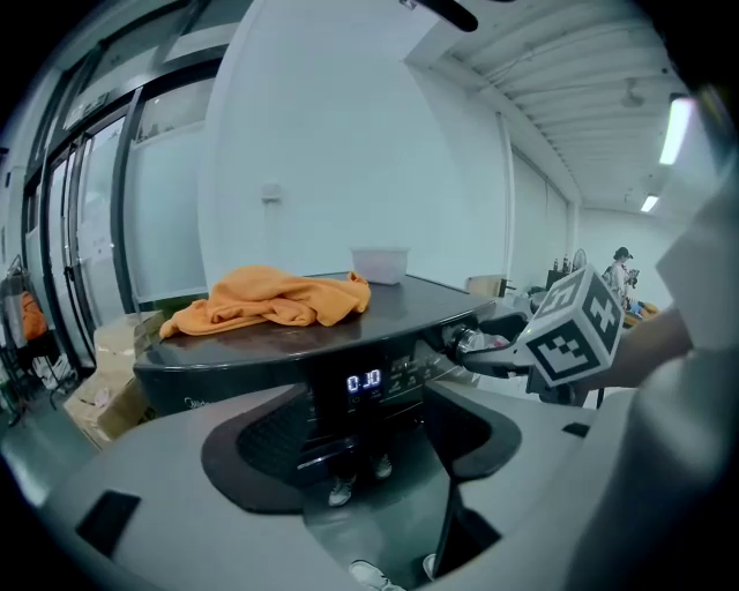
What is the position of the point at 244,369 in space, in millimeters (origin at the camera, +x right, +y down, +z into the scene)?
(-128, 74, 148)

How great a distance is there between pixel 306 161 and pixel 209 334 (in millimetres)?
914

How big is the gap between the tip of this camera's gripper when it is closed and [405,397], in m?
0.159

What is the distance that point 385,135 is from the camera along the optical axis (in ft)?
2.644

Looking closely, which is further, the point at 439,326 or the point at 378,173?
the point at 378,173

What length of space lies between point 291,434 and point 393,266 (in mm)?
392

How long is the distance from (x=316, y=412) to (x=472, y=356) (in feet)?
0.715

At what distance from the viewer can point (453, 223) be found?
3.716 feet

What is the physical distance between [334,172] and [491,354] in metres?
0.996

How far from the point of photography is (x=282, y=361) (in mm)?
160

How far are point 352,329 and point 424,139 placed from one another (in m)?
1.328

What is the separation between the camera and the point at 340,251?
912 mm

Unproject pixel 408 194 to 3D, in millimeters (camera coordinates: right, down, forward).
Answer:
(230, -625, 958)

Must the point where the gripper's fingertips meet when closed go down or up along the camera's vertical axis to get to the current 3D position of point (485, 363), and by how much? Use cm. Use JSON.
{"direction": "down", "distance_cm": 3.1}

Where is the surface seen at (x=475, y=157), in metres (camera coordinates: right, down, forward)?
(0.852, -1.138, 1.067)

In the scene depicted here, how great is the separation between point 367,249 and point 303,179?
0.648 metres

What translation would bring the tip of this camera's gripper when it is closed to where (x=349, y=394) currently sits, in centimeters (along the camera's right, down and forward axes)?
(-3.3, 6.3, 8.4)

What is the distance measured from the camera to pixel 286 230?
0.790m

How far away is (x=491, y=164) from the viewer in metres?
1.150

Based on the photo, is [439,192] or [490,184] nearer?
[439,192]

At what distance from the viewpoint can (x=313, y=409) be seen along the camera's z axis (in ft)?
0.593

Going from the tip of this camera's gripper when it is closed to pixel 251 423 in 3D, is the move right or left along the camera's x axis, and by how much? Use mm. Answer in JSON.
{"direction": "left", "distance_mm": 50}

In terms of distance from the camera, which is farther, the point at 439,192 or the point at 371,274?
the point at 439,192

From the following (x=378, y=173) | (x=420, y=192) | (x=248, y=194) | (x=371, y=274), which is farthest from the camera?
(x=420, y=192)

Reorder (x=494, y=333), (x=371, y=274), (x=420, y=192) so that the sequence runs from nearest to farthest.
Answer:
1. (x=494, y=333)
2. (x=371, y=274)
3. (x=420, y=192)

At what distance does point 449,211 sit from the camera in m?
1.097

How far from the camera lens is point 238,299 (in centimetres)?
22.7
